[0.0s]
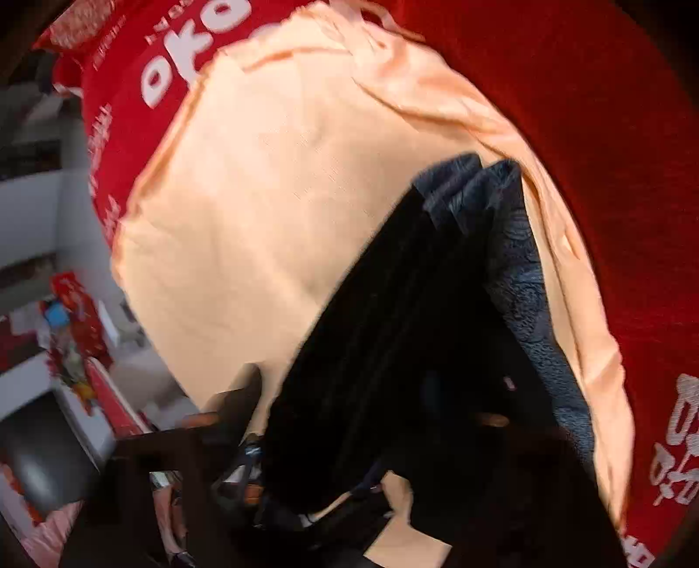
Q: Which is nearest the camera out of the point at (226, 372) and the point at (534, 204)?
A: the point at (534, 204)
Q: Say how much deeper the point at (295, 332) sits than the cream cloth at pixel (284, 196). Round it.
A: 3 cm
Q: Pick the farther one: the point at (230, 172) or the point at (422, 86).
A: the point at (230, 172)
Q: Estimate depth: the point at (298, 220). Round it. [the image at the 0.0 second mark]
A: 21 cm
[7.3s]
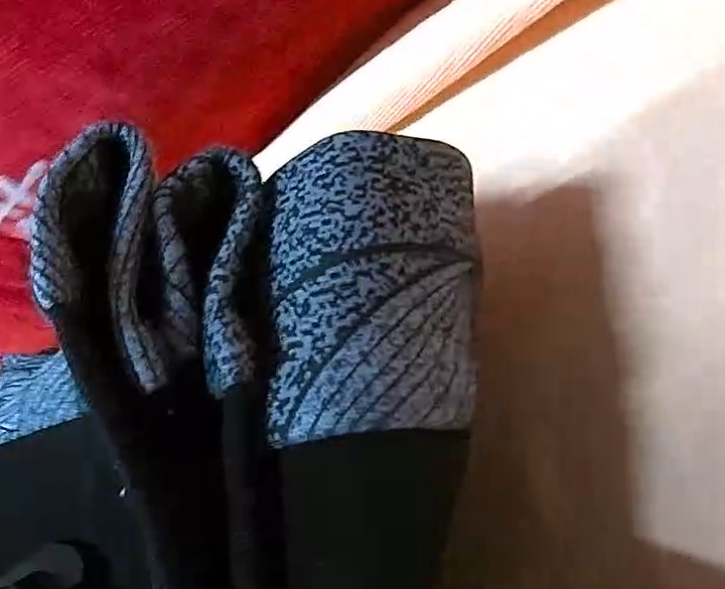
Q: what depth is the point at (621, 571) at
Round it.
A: 14 cm
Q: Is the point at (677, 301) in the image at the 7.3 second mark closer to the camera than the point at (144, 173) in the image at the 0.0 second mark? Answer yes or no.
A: yes
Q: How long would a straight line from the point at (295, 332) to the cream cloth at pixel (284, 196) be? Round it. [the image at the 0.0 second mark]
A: 12 cm
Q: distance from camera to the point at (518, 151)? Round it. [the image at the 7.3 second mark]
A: 18 cm
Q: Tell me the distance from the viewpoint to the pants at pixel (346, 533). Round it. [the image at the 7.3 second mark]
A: 8 cm
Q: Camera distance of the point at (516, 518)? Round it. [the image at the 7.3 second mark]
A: 17 cm
